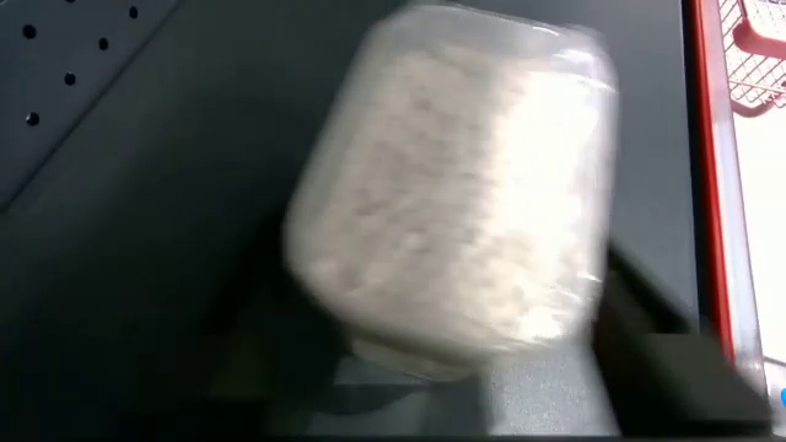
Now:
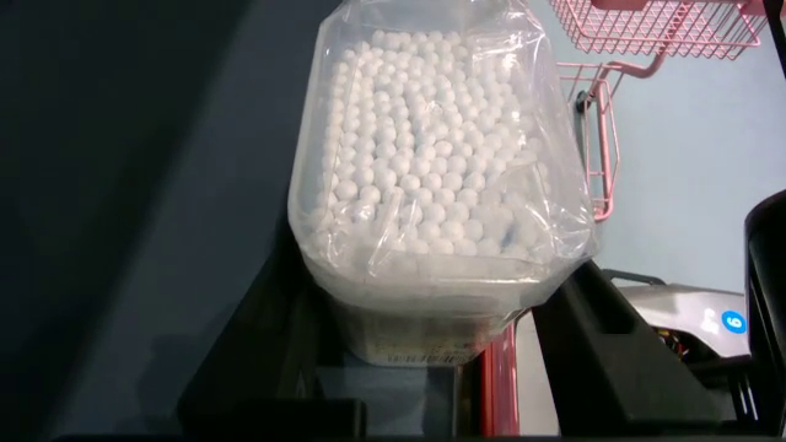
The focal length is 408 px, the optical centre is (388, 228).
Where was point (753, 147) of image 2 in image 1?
out of view
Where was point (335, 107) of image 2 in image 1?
moved
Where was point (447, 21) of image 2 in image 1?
moved
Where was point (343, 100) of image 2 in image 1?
moved
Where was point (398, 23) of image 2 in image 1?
moved
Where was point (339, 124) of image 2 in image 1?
moved
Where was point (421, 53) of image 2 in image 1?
moved
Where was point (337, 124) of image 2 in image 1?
moved
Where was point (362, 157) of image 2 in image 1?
moved
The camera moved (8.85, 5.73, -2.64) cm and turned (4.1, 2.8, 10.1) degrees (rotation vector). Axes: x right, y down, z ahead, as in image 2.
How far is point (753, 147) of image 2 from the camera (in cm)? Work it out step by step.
Same point in image 1: out of view, so can't triangulate
Depth ~ 136.4 cm
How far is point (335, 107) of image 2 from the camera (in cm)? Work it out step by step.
Same point in image 1: it moved, so can't triangulate
Depth ~ 10.3 cm
